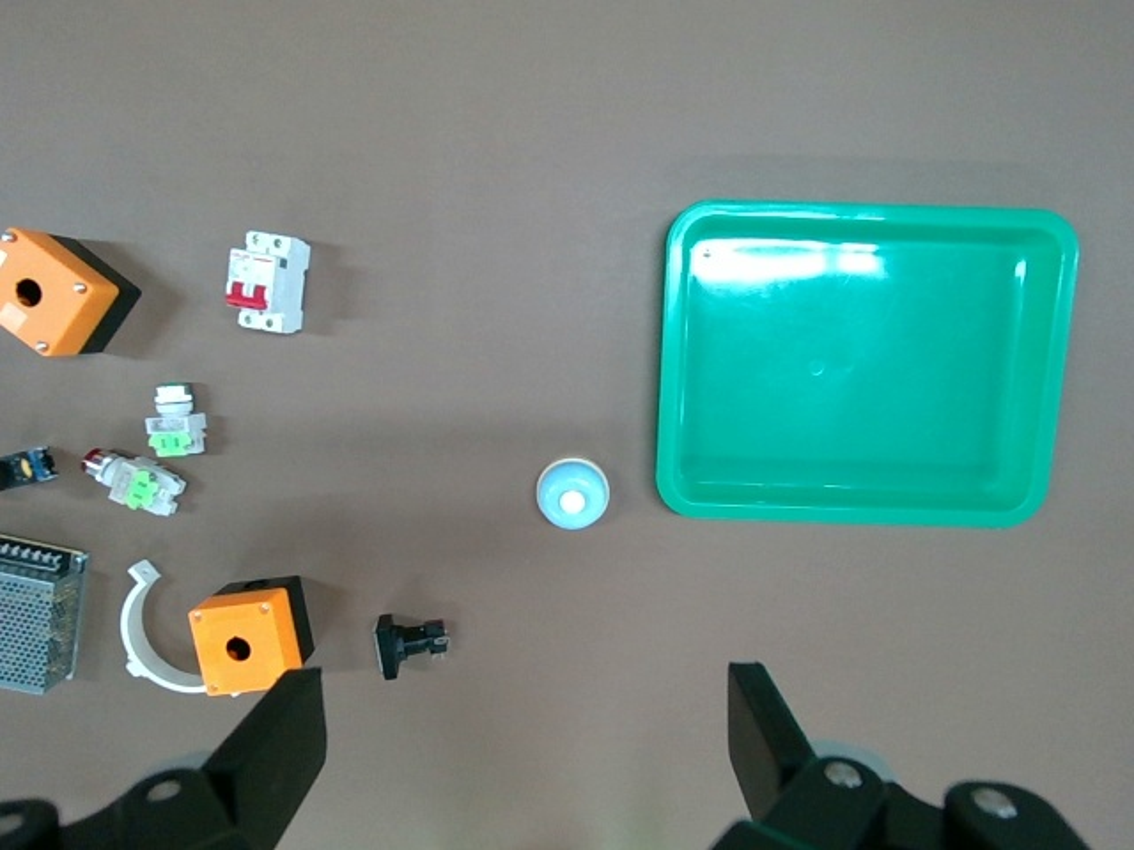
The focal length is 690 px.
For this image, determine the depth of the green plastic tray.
around 0.589 metres
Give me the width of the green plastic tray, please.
around 0.331 metres
